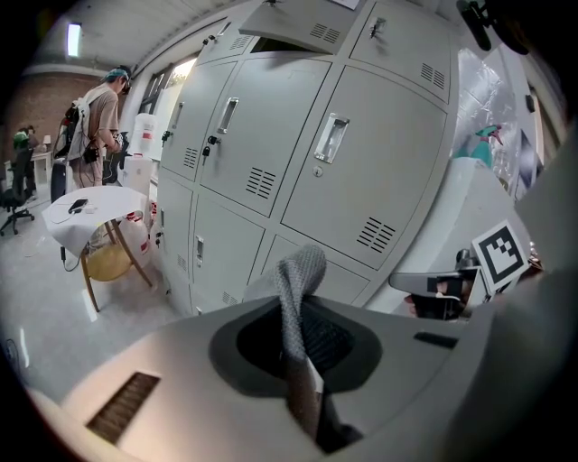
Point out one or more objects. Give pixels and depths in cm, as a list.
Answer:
- grey cloth (295,290): 9.6 cm

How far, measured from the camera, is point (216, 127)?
0.304 m

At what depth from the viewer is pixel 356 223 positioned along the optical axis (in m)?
0.273

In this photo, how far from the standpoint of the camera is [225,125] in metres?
0.296

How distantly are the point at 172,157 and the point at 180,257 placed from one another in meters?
0.414

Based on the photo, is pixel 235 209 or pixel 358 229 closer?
pixel 358 229

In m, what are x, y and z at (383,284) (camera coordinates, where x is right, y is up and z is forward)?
(0.269, -0.154, 0.333)

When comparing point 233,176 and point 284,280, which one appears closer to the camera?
point 284,280

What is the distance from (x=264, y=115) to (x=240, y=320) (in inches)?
15.14

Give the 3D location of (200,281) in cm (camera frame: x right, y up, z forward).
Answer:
(-37.8, -21.4, 49.5)

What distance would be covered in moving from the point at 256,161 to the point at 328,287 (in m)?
0.361

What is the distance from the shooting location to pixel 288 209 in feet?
1.011

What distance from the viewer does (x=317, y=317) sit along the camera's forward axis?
0.076 m

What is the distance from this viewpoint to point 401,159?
0.212 metres

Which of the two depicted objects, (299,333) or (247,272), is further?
(247,272)

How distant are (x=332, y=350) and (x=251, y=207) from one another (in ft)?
1.065

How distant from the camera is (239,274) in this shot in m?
0.405

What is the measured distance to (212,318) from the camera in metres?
0.064
